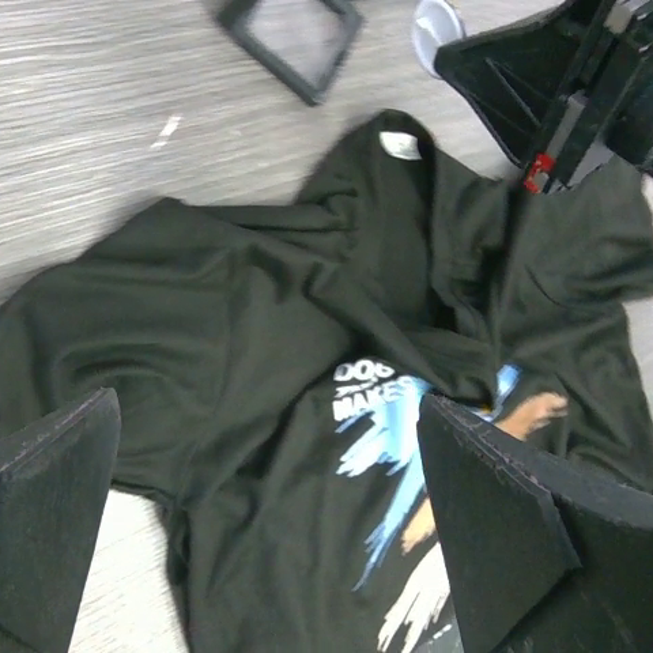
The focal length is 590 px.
Tell me how far into the scene the fabric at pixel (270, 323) sits, measured from the camera. (Unit: millimeters) A rough figure will do.
Answer:
about 356 mm
